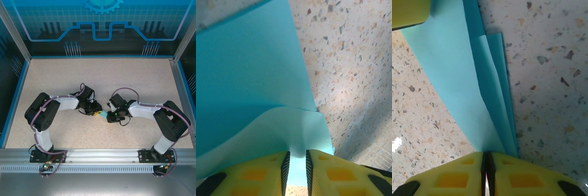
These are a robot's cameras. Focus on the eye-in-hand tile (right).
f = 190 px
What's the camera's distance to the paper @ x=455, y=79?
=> 8.9 cm.
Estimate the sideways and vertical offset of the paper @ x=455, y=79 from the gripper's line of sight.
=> Left by 1.5 cm; up by 3.7 cm.
